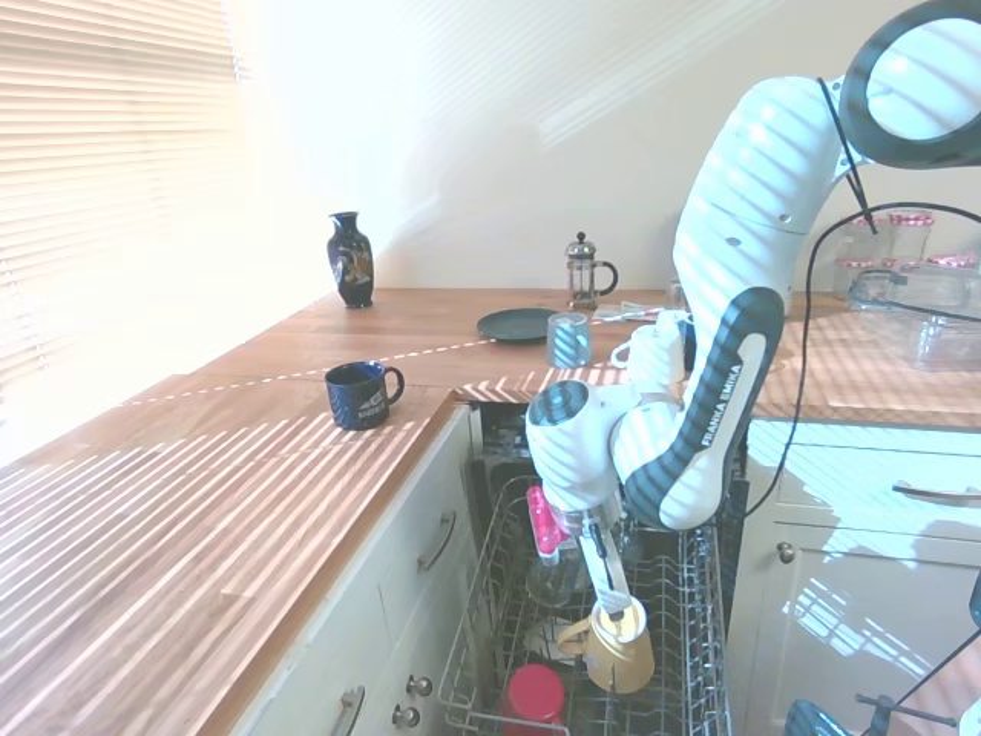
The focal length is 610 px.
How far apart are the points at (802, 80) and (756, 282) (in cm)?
16.3
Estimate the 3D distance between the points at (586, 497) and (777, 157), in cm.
38.9
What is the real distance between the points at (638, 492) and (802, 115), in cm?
35.3
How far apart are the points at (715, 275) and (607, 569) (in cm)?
33.6
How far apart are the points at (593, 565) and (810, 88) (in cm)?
50.6
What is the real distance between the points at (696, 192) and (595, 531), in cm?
38.2
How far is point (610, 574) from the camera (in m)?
0.68
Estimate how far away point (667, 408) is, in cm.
64.5
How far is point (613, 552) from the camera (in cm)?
68.8
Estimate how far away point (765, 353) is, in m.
0.53
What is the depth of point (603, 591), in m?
0.69
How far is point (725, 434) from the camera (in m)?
0.56
